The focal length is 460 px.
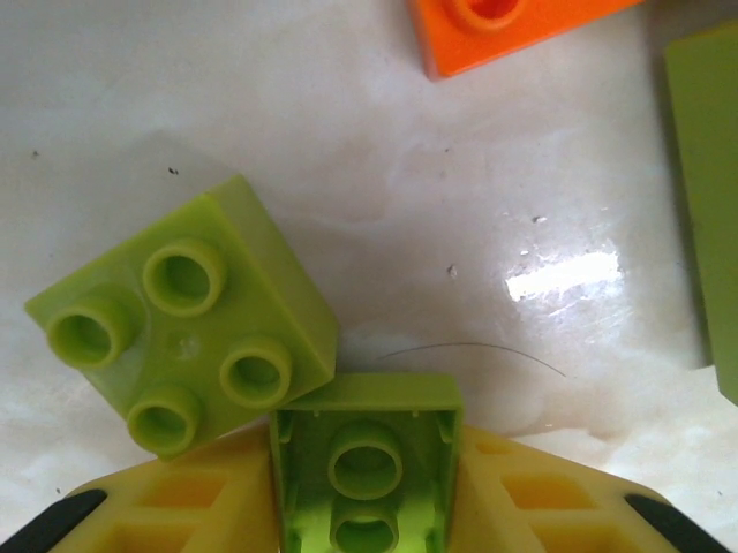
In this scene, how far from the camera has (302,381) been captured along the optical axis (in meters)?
0.066

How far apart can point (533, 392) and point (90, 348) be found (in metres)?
0.077

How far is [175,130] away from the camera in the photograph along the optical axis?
7.1 cm

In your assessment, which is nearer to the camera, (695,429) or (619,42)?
(619,42)

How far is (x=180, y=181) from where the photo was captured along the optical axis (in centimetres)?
7.4

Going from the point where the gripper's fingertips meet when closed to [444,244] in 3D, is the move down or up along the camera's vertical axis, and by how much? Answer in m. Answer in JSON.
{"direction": "up", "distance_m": 0.040}

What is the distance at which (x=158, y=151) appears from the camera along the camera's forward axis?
73 millimetres

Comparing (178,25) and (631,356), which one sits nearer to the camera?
(178,25)

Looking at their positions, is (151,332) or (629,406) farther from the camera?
(629,406)

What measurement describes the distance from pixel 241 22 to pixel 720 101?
0.068 metres

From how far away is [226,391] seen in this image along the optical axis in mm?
62

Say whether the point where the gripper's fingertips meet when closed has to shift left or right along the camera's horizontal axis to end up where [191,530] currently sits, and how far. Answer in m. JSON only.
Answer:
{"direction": "left", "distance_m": 0.022}

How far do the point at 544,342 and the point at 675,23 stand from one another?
55mm

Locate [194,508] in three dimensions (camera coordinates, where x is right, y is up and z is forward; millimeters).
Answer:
(-24, -33, 66)

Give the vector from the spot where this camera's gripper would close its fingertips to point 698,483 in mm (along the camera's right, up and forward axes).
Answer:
(73, -10, 4)

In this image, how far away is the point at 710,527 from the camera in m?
0.102

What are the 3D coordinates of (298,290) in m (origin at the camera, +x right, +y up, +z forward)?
(-0.010, -0.002, 0.071)

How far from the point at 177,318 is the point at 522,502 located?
5.9cm

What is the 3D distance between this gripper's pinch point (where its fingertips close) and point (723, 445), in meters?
0.075

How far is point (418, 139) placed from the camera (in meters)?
0.072

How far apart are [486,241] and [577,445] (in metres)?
0.050

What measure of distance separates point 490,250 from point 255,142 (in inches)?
1.71

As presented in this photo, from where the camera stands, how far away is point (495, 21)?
54 millimetres

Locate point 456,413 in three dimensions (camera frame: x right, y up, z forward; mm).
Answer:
(15, -22, 74)

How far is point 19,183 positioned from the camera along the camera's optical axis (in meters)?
0.074
